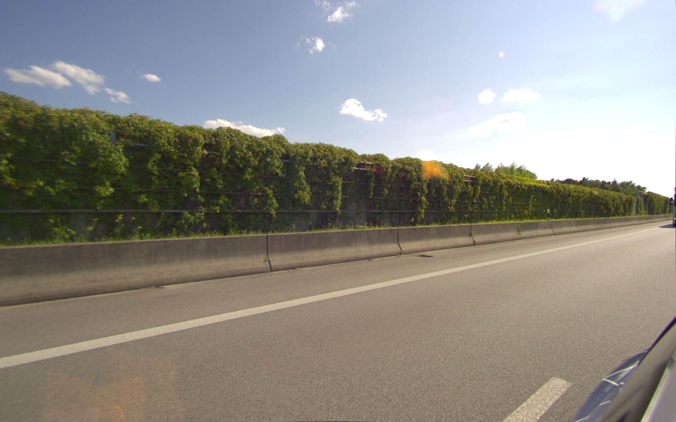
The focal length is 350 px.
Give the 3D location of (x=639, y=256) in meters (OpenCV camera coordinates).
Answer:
(9.81, 1.52, 11.19)

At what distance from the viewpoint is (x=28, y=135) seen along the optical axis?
6.82m

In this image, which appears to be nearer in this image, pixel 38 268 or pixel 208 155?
pixel 38 268

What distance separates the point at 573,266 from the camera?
9322 millimetres

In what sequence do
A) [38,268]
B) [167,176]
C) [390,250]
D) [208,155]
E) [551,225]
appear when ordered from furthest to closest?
[551,225] → [390,250] → [208,155] → [167,176] → [38,268]

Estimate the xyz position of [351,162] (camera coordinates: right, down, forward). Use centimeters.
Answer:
(64, -151, 1237)

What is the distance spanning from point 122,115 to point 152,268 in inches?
145

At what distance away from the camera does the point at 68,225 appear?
7375mm

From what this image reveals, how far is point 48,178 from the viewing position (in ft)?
23.5

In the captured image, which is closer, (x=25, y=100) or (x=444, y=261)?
(x=25, y=100)

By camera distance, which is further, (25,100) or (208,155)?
(208,155)

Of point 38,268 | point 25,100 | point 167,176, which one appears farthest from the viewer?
point 167,176

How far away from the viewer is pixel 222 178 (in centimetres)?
957

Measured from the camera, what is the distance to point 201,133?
30.2ft

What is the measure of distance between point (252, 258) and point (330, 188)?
4.76 metres

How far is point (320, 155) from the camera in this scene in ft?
37.9

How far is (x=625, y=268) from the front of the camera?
29.1 ft

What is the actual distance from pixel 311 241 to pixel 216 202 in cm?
278

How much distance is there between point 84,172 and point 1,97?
72.6 inches

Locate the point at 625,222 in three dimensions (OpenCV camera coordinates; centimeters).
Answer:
(2892, 144, 3457)

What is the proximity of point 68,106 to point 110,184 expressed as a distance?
5.71 ft

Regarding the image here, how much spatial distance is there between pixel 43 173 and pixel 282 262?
5.27 meters

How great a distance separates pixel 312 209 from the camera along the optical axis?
1158cm
